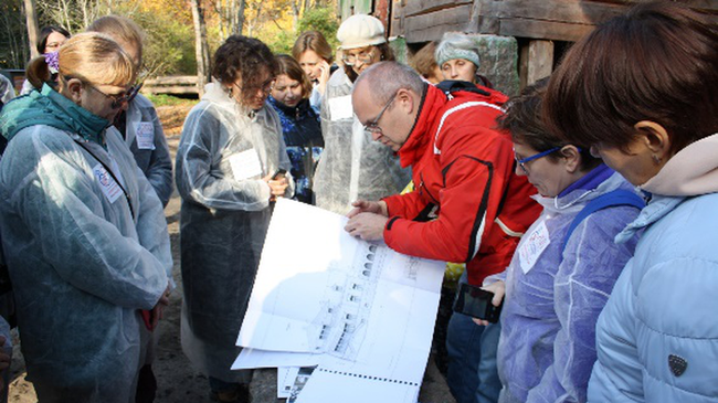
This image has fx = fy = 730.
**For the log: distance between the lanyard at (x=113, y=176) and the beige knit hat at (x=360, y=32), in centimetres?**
140

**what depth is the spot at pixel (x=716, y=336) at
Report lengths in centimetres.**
100

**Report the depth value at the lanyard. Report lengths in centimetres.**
183

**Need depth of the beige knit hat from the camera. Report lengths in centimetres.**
292

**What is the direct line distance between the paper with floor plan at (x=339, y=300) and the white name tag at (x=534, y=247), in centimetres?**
46

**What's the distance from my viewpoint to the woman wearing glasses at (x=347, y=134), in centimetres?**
280

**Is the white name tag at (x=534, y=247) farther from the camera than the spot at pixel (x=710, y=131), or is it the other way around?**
white name tag at (x=534, y=247)

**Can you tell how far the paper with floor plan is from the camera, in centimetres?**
166

